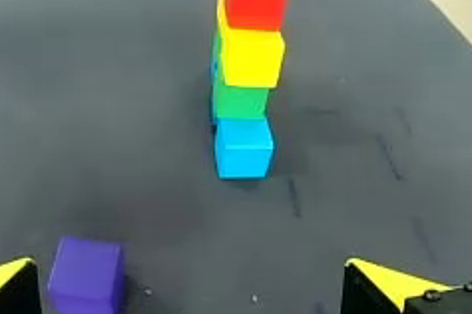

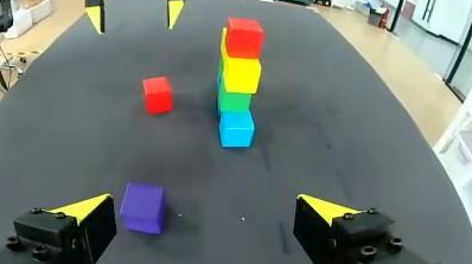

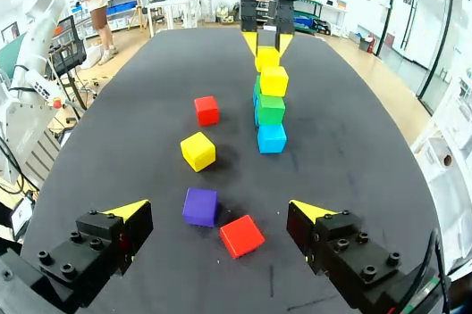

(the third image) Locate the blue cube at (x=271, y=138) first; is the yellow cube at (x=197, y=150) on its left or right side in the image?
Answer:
left
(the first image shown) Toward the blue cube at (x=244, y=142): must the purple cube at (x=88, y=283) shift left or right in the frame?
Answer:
right
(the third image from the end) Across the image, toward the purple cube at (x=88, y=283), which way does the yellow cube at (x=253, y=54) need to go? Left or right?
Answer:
left
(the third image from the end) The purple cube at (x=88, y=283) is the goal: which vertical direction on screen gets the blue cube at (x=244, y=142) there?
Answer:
down
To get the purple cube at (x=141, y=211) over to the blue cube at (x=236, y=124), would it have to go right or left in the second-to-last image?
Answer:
right
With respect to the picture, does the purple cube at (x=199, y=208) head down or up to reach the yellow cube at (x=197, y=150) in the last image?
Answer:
up
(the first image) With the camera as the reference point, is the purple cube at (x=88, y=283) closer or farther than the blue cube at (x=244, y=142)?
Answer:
closer
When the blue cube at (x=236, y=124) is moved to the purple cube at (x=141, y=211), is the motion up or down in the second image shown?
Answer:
down
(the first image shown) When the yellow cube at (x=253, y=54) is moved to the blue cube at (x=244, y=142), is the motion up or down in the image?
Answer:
down
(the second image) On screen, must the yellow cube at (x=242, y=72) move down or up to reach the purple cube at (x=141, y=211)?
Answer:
down
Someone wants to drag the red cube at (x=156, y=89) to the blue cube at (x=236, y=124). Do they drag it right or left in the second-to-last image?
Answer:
right
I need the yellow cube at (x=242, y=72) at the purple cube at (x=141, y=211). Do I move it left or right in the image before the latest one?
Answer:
left
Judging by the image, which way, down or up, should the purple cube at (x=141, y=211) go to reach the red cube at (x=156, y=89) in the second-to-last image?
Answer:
up
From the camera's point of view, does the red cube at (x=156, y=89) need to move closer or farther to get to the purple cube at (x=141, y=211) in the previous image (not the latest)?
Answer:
closer
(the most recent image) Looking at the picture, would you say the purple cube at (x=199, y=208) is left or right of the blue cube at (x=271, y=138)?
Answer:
left
